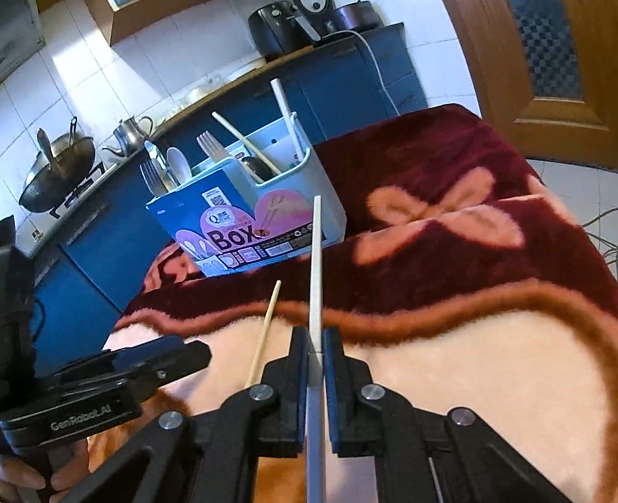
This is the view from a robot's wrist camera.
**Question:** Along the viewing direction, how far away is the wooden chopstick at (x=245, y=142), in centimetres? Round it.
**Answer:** Approximately 28 centimetres.

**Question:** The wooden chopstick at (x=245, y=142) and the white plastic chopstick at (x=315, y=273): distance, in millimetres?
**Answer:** Approximately 199 millimetres.

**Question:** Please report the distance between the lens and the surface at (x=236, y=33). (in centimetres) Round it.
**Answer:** Approximately 113 centimetres.

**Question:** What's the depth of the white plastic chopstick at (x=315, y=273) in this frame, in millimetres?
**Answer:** Approximately 143 millimetres.

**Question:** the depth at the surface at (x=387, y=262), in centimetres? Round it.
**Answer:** Approximately 22 centimetres.

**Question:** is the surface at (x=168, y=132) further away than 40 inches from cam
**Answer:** No.

